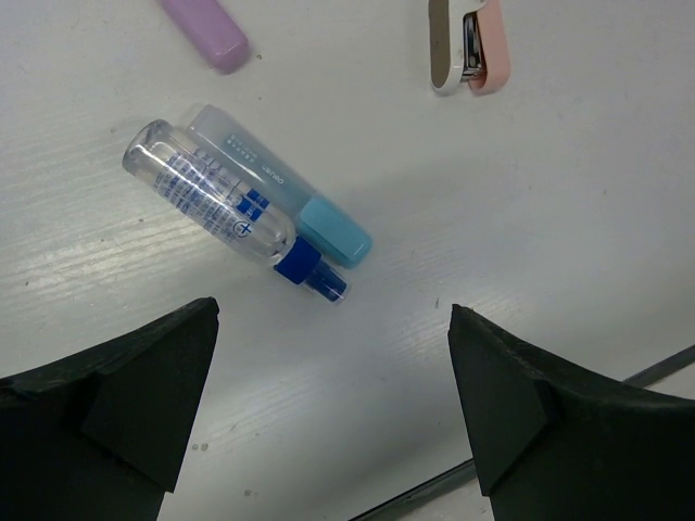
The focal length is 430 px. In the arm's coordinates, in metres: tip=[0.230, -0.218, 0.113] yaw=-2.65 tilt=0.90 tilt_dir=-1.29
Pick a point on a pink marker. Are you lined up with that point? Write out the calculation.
Pink marker: pixel (218, 38)
Where the gripper would land if it went straight down: (292, 290)
Gap right in the picture ≈ -0.042 m
Gap up in the picture ≈ 0.129 m
Picture right, in the arm's axes = (cos(yaw), sin(yaw)) = (cos(-2.65), sin(-2.65)) = (-0.882, -0.472)
Picture up, in the arm's axes = (-sin(yaw), cos(yaw)) = (0.472, -0.882)
Move = gap right × picture right + gap up × picture up = -0.042 × (-0.882, -0.472) + 0.129 × (0.472, -0.882) = (0.098, -0.094) m
Goal = tip + move = (0.230, -0.218) + (0.098, -0.094) = (0.328, -0.312) m
Length of the move = √(0.098² + (-0.094)²) = 0.136 m
Lined up (within 0.02 m)? 0.136 ≥ 0.02, so no
